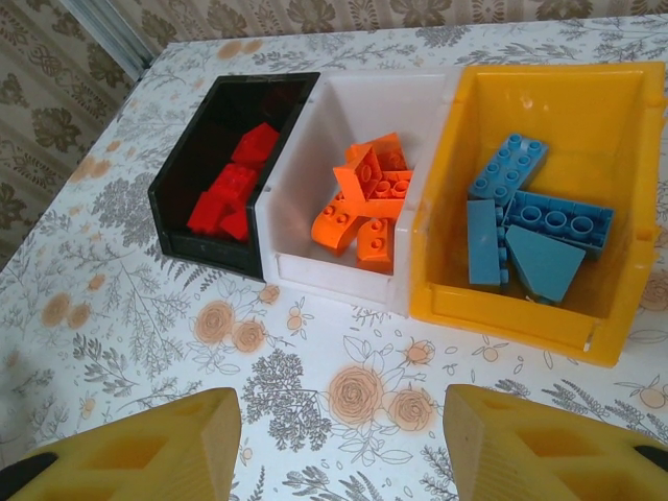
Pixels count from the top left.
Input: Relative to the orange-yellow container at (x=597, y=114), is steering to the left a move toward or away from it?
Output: Away from
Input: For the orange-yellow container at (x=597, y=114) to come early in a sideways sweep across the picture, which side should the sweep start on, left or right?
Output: Right
